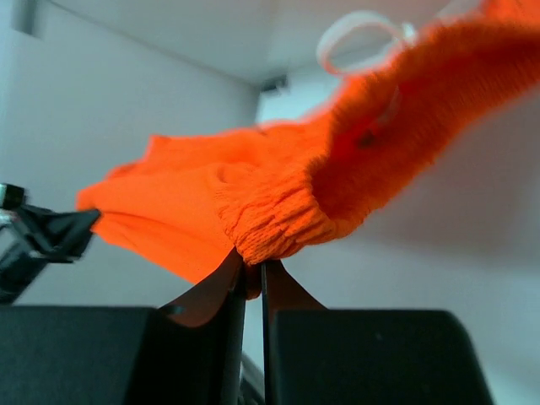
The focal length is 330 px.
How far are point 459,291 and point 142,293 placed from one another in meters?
0.745

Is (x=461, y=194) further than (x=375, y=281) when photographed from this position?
No

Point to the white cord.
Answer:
(358, 26)

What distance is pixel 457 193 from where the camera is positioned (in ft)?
1.428

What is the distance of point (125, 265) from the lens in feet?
2.741

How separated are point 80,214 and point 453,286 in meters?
0.532

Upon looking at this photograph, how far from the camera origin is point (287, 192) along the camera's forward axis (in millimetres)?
122

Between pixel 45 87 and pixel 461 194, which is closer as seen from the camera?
pixel 461 194

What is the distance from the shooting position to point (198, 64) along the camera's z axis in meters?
0.856

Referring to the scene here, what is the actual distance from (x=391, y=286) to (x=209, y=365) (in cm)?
50.1

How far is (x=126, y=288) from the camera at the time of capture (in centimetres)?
84.5

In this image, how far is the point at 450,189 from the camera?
443 mm

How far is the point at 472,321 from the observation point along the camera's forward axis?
40.8 centimetres

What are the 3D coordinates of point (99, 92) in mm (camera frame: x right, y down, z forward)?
(-386, -261, 742)

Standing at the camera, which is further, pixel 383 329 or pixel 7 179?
pixel 7 179

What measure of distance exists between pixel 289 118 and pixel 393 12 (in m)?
0.328

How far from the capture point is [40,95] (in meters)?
0.682

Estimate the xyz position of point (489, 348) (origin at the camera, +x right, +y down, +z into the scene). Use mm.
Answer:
(263, 168, 390)
